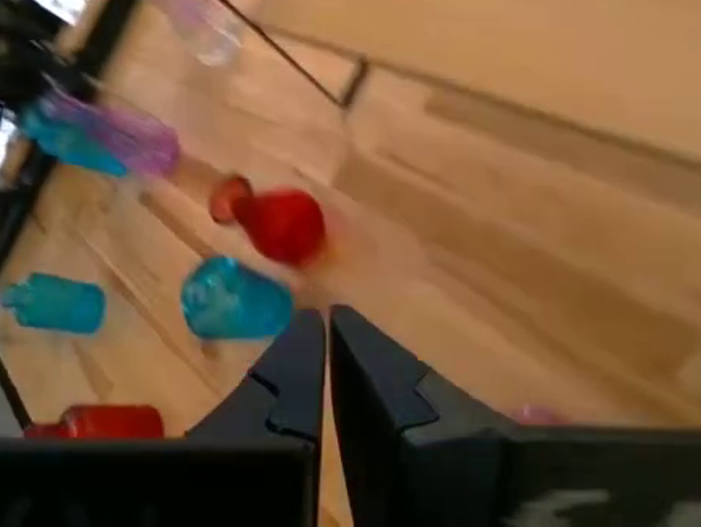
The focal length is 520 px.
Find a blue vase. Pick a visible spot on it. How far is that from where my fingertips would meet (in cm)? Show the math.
Where the fingertips would meet: pixel (326, 329), depth ≈ 10.9 cm
Blue vase: pixel (237, 305), depth ≈ 41.1 cm
Forward = object depth − fingertip depth = 41.1 − 10.9 = 30.2 cm
Right of the fingertips ≈ -4.1 cm
Down from the fingertips ≈ 3.2 cm
Distance = √(forward² + right² + down²) = √(30.2² + (-4.1)² + 3.2²) = 30.6 cm
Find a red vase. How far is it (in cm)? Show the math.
Pixel: (280, 217)
Edge pixels: (257, 249), (277, 189)
Size in pixels = √((277 − 257)² + (249 − 189)²) = 63 px
Physical size ≈ 5.4 cm
Distance from the camera = focal length × physical size / size in pixels = 520 × 5.4 / 63 = 44.6 cm
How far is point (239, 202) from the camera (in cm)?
41.0
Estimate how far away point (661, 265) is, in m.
0.319
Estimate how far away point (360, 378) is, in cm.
7.6
